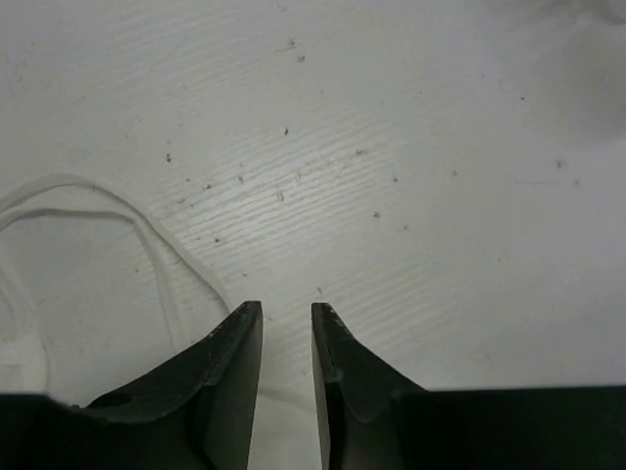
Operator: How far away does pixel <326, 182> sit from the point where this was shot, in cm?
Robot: 21.4 centimetres
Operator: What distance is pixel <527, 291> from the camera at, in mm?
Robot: 231 millimetres
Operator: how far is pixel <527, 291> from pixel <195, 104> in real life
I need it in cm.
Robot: 17.8 centimetres
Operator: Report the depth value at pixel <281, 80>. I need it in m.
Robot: 0.216 metres
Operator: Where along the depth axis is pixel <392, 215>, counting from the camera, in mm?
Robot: 219 millimetres
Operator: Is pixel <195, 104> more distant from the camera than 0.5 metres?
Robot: no
